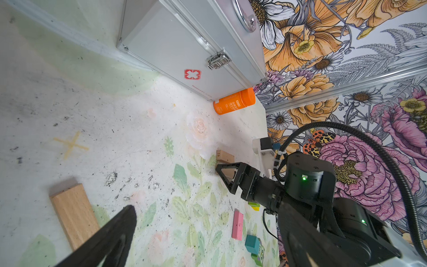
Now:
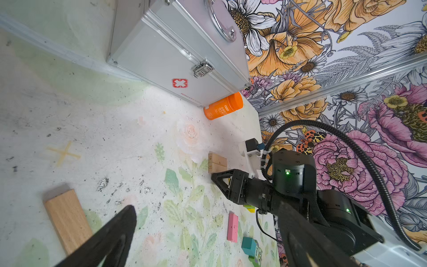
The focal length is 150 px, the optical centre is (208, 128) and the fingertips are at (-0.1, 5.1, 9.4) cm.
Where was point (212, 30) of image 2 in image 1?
[233, 17]
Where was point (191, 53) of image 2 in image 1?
[208, 42]
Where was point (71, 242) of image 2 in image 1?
[78, 240]
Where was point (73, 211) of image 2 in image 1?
[80, 206]
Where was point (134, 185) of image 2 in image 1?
[143, 180]
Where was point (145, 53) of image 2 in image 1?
[159, 39]
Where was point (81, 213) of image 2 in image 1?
[89, 209]
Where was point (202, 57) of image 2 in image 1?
[220, 47]
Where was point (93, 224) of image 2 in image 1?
[101, 221]
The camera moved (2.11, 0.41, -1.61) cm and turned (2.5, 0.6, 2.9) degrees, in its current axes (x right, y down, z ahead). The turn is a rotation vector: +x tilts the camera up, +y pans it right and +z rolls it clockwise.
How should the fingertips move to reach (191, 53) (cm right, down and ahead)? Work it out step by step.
Same point in image 1: (208, 42)
Lens distortion: small, but non-square pixels can throw off triangulation
Estimated depth: about 25.4 cm
Right of the camera: about -2.9 cm
Down from the camera: about -11.8 cm
From the fingertips = (right, down, depth) - fingertips = (-2.9, -11.8, 25.4) - (-0.1, 5.1, 9.4) = (-2.8, -16.9, 16.0) cm
Between the fingers? no
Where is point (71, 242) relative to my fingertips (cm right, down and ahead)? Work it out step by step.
Same point in image 1: (78, 240)
Lens distortion: small
With the camera's turn undone = (78, 240) rotated by (-2.5, -0.6, -2.9) degrees = (77, 259)
Disparity in y = 259 - 242 = 17 px
Pixels from centre = 259 - 128 = 131 px
Depth = (focal length * move down - pixels from centre * move ahead) / disparity = (150 * 0.41 - 131 * (-1.61)) / 17 = (61.5 - (-210.91)) / 17 = 272.41 / 17 = 16.0 cm
Right of the camera: about -14.6 cm
Down from the camera: about 11.4 cm
From the fingertips = (right, down, depth) - fingertips = (-14.6, 11.4, 16.0) - (-0.1, 5.1, 9.4) = (-14.5, 6.3, 6.6) cm
Between the fingers? no
